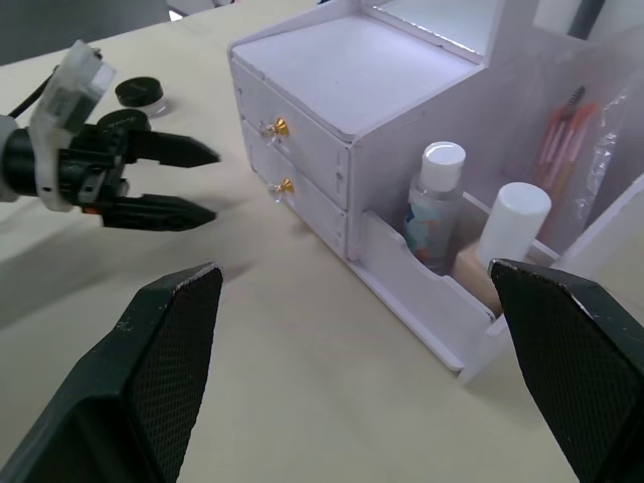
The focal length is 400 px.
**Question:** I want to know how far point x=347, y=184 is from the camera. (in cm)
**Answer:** It's about 24.2 centimetres away.

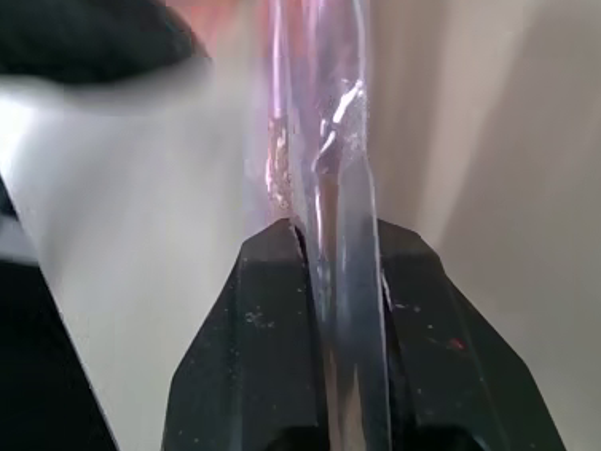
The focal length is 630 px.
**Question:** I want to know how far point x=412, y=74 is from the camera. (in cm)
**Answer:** It's about 11.1 centimetres away.

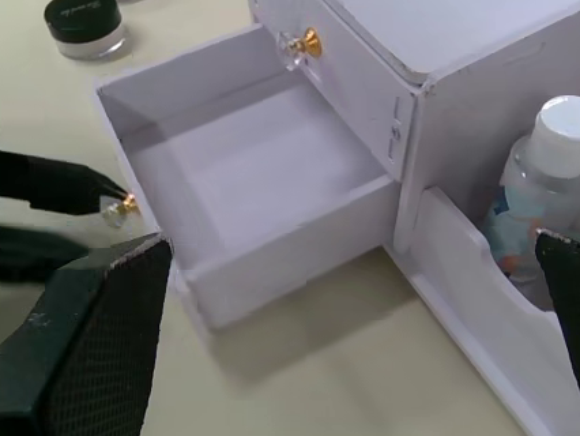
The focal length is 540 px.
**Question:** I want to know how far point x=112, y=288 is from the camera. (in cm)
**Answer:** It's about 7.5 centimetres away.

